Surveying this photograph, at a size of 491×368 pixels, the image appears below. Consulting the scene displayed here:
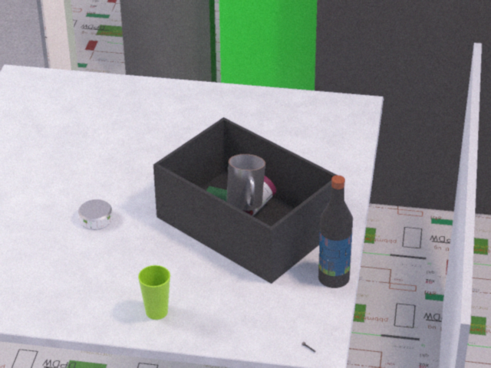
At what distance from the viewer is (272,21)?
459.0 cm

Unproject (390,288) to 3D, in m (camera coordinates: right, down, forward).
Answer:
(0.471, 0.341, 4.279)

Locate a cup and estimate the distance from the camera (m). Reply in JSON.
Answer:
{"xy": [155, 290], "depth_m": 2.971}

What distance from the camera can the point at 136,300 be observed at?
3.092m

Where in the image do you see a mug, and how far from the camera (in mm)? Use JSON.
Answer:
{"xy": [245, 182], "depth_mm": 3152}

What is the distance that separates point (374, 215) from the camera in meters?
4.566

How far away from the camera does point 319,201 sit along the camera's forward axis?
123.90 inches

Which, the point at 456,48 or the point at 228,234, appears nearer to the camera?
the point at 228,234

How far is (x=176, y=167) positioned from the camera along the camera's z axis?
3.289 metres

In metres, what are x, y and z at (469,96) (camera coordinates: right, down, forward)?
(0.602, -0.236, 3.530)

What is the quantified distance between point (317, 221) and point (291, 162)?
6.93 inches

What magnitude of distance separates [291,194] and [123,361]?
1.006 metres

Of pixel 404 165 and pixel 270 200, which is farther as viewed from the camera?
pixel 404 165

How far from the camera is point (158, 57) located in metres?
5.009

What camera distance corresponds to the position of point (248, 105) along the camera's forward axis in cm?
370.6

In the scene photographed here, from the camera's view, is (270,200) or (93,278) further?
(270,200)

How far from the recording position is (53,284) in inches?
123.61

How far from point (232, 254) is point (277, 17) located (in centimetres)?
159.0

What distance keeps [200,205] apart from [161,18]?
1.860 meters
